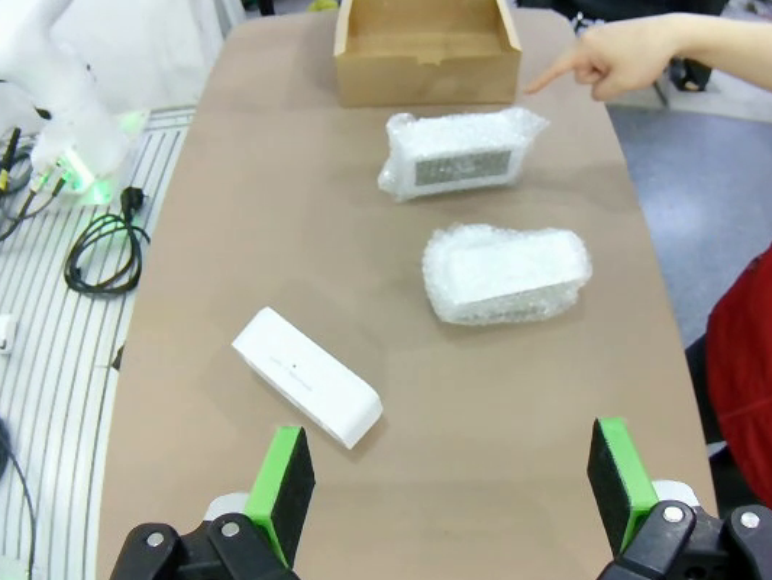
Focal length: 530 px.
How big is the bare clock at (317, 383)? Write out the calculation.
Physical size ≈ 13.8 cm
Endpoints: (247, 326), (370, 427)
Size in the image = sqrt((370 - 247)^2 + (427 - 326)^2) = 159 px
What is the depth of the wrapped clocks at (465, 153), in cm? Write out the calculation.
Physical size ≈ 15.9 cm
Endpoints: (387, 158), (529, 149)
Size in the image = sqrt((529 - 387)^2 + (158 - 149)^2) = 142 px
Depth = focal length * physical size / size in the image = 530 * 15.9 / 142 = 59.3 cm
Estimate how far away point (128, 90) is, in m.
1.70
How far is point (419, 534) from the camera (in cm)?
41.9
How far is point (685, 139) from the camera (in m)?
2.01
